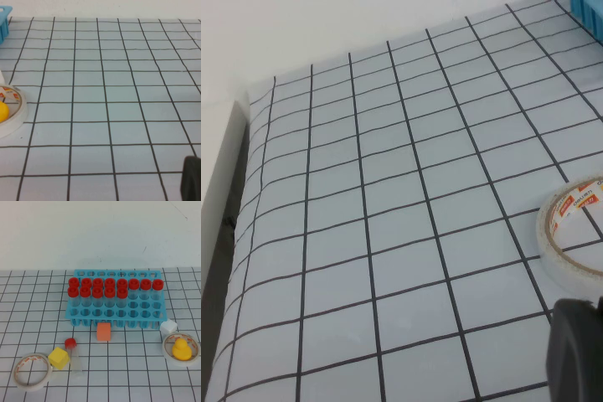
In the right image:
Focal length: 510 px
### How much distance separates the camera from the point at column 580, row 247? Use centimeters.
29.5 centimeters

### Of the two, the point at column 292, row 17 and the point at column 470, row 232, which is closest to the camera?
the point at column 470, row 232

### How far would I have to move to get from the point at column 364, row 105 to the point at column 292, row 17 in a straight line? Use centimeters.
14.5 centimeters

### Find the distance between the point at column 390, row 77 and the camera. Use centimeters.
51.2 centimeters

